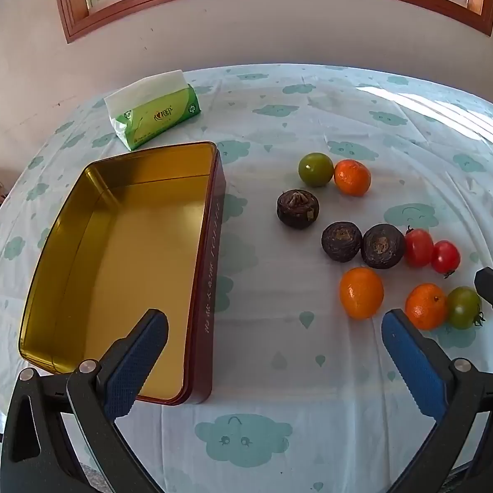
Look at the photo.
the green tomato at pixel (316, 167) width, estimated: 0.04 m
the green tomato at pixel (316, 167) depth from viewpoint: 0.25 m
camera depth of the green tissue pack at pixel (155, 103): 0.31 m
the green tomato at pixel (316, 167) ↔ the green tissue pack at pixel (155, 103) distance: 0.26 m
